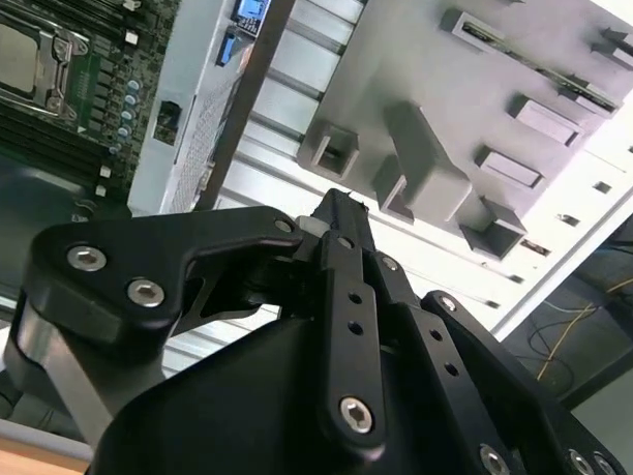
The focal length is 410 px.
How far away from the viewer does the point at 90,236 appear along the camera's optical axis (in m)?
0.078

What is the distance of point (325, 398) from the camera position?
0.065m

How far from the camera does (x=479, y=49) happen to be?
0.308 m

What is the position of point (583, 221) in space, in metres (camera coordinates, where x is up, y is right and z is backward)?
(0.015, 0.258, -0.394)

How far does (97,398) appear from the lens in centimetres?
6.5

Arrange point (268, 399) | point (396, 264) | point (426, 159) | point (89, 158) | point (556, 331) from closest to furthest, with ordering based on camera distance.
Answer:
point (268, 399), point (396, 264), point (426, 159), point (89, 158), point (556, 331)

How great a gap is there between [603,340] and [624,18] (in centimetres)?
164.0

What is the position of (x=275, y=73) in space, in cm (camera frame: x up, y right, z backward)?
(13.2, -3.3, -32.9)

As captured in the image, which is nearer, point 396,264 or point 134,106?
point 396,264

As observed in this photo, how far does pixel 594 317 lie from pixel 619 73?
1488mm

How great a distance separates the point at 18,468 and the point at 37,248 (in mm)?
1133

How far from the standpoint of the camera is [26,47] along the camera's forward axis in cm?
29.9

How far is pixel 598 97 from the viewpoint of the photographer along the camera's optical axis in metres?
0.299

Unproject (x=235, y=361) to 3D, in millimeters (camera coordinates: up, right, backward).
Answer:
(-22, -15, -73)

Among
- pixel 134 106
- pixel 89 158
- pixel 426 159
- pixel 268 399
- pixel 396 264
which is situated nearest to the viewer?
pixel 268 399

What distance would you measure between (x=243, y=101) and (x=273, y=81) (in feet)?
0.102

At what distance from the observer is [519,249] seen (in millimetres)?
414

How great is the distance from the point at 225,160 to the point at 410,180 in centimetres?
17.4

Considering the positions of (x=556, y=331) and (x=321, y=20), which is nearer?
(x=321, y=20)

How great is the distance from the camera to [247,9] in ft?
0.608

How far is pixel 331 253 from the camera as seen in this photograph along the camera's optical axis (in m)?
0.113

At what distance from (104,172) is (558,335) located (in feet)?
5.575

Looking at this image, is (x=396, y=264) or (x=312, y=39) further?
(x=312, y=39)
